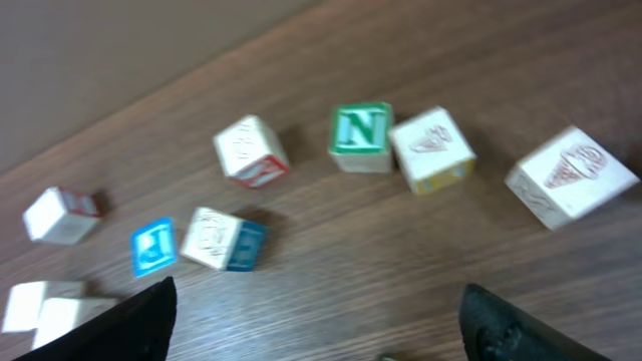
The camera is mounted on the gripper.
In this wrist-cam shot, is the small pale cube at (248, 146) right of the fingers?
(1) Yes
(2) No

(2) No

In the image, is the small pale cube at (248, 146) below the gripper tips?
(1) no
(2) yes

(1) no

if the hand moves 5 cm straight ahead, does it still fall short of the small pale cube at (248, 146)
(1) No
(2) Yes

(2) Yes

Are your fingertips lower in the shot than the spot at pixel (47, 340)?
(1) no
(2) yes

(1) no

